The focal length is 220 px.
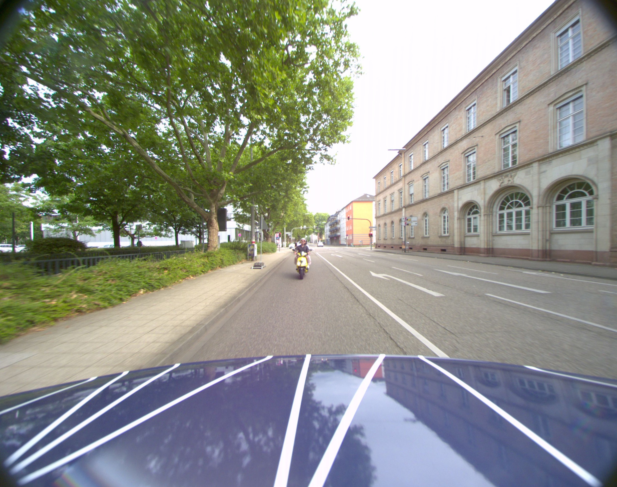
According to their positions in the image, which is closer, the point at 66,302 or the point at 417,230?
the point at 66,302

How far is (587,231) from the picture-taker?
10743 millimetres

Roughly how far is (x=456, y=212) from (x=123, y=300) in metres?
22.8

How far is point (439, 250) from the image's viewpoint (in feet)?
71.1

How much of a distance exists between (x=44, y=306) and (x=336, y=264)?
12717mm

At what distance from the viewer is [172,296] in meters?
6.33

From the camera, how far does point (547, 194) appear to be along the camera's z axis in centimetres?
1217

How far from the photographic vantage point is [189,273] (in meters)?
8.82

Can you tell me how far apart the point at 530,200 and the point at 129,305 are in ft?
64.2

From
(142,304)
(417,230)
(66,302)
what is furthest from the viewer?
(417,230)

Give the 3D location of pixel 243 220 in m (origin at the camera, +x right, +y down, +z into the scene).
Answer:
(-11.24, -4.00, 38.02)

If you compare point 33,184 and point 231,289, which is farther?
point 33,184

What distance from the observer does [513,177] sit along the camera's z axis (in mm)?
14004

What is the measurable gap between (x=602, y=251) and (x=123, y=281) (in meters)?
18.3

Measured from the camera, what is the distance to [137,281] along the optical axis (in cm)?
592

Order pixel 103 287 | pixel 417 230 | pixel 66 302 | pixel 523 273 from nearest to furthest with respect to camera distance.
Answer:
pixel 66 302
pixel 103 287
pixel 523 273
pixel 417 230

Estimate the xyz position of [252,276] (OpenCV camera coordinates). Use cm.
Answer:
(-256, 152, 1000)

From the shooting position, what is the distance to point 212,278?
9.19 m

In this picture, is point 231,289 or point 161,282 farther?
point 231,289

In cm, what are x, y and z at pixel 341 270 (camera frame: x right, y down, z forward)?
(176, 149, 1182)

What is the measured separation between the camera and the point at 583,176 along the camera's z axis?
34.5ft

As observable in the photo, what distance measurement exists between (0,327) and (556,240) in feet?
66.4

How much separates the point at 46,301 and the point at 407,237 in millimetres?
30461
